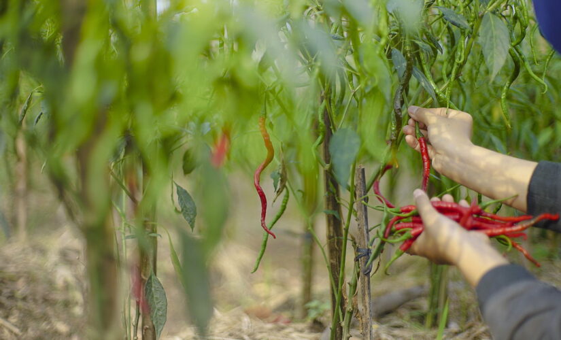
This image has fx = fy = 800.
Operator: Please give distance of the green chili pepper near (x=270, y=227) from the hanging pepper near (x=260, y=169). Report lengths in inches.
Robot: 3.1 in.
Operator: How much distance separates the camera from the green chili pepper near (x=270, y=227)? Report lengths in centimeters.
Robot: 104.2 cm.
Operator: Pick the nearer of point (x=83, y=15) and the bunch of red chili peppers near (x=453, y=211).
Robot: Point (x=83, y=15).
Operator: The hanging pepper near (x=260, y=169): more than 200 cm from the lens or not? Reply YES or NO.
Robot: NO.
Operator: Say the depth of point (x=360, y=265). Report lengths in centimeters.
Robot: 107.7 cm.
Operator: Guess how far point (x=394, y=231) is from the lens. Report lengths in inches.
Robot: 38.6 in.
